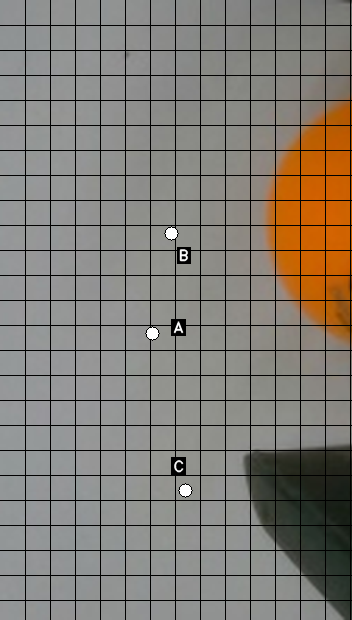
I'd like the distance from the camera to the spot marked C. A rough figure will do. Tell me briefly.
The distance from the camera to the spot marked C is 15 centimetres.
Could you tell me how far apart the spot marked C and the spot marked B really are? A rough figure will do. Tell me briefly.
The distance from the spot marked C to the spot marked B is 6 centimetres.
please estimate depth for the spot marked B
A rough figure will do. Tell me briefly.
In this image, the depth of the spot marked B is roughly 15 centimetres.
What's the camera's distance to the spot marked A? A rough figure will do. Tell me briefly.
The camera sees the spot marked A at a depth of 16 centimetres.
